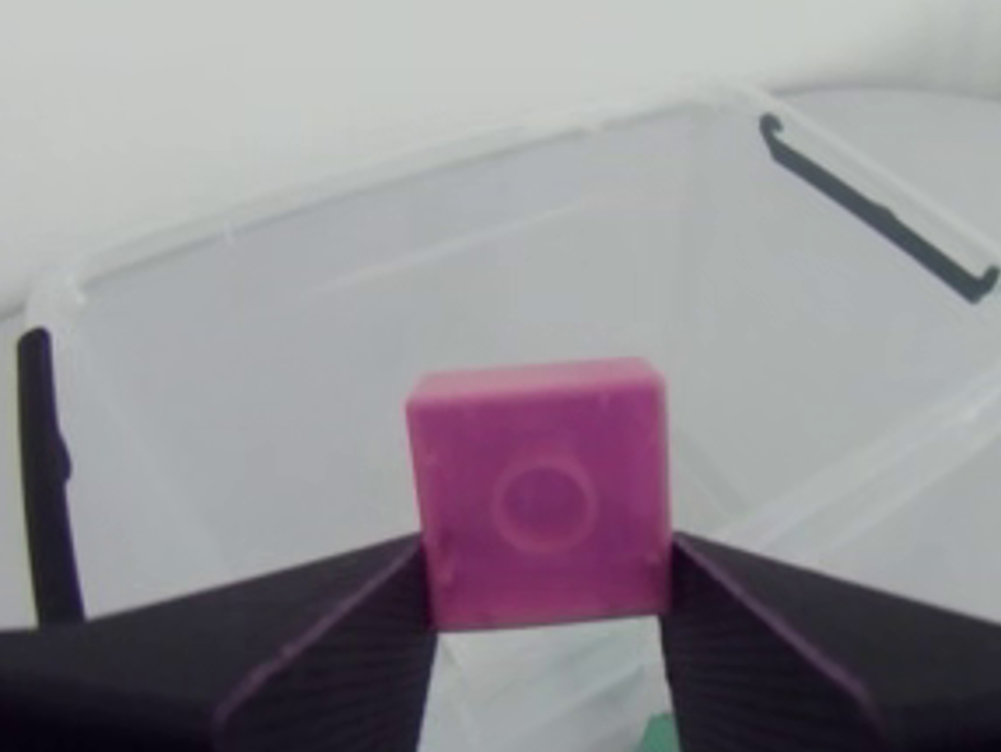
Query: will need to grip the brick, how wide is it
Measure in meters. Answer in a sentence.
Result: I'd estimate 0.031 meters.
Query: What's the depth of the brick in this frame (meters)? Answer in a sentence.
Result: It's 0.097 meters away.
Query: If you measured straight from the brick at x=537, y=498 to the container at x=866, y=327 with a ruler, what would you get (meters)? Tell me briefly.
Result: Around 0.239 meters, point to point.
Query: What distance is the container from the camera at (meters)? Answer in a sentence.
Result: I'd say 0.297 meters.
